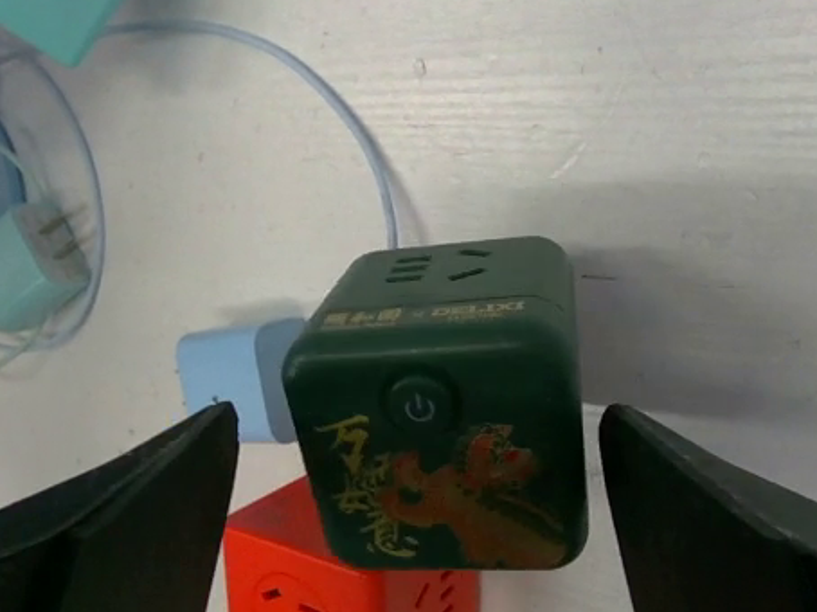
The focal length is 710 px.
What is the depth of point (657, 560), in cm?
11.5
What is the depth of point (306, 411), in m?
0.134
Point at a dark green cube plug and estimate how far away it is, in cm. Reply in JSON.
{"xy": [432, 371], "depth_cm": 12.6}
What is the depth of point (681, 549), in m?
0.105
